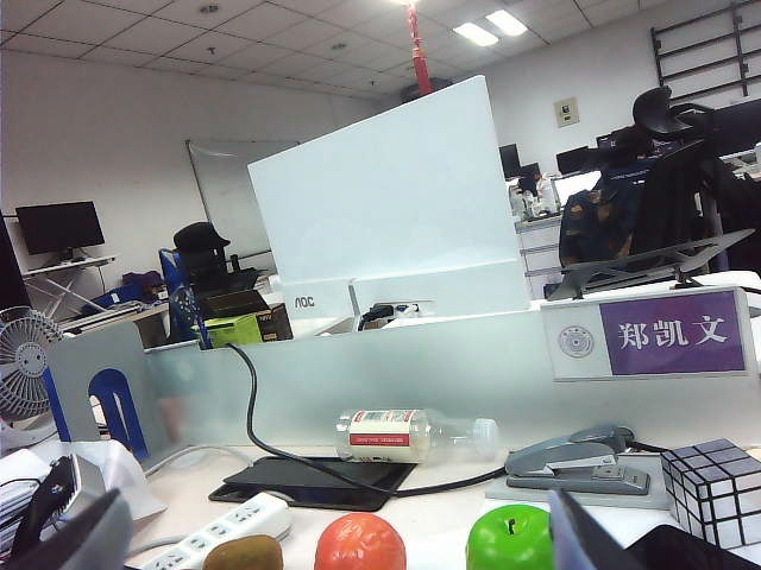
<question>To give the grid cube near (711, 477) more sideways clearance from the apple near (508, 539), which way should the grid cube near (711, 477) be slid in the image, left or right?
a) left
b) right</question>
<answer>b) right</answer>
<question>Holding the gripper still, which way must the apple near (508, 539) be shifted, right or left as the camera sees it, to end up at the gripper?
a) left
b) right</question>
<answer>a) left</answer>
